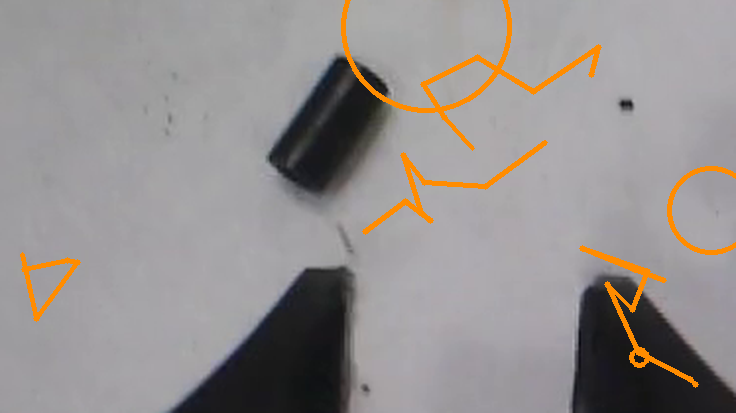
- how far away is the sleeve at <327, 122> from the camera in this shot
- 260 mm
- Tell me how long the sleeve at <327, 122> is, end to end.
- 37 mm
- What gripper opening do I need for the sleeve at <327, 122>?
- 19 mm
